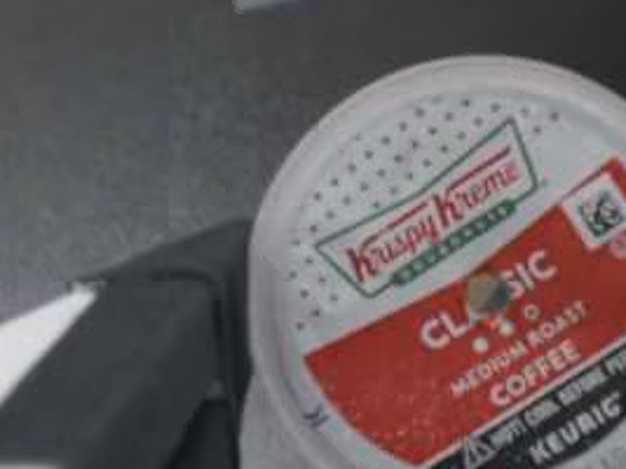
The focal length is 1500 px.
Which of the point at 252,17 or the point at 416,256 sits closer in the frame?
the point at 416,256

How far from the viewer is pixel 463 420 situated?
0.120 metres

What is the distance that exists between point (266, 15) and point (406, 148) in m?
0.274

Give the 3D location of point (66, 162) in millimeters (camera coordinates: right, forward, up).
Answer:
(-62, 389, 18)

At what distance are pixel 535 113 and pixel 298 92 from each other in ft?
0.844

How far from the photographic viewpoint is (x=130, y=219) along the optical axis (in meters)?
0.373

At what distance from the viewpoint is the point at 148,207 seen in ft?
1.221

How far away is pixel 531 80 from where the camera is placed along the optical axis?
0.385 ft

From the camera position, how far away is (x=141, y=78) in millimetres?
393

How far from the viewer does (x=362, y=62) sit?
1.214 ft

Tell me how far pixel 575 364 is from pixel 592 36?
24.3 cm

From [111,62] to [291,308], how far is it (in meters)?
0.286

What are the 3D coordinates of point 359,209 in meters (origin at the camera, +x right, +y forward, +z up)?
(0.004, 0.121, 0.002)

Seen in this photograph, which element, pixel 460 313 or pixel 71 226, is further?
pixel 71 226

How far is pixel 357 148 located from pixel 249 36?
0.887ft

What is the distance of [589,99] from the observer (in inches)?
4.59

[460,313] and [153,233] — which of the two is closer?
[460,313]

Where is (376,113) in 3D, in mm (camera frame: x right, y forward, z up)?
(5, 120, 10)

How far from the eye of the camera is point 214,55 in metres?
0.388

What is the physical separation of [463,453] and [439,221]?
0.019 metres

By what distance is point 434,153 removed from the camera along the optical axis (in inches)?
4.69
